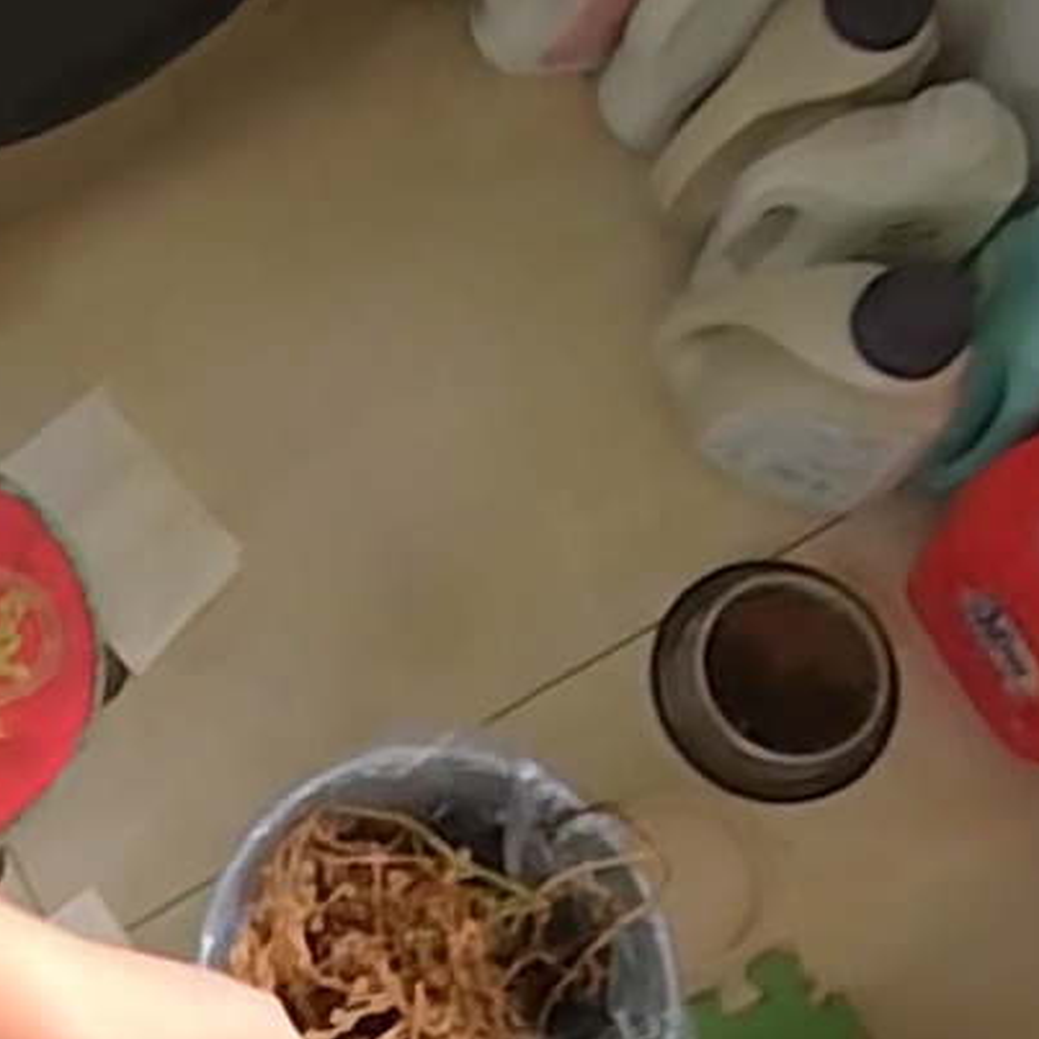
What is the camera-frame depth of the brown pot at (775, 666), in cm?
114.2
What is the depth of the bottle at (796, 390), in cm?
107.7
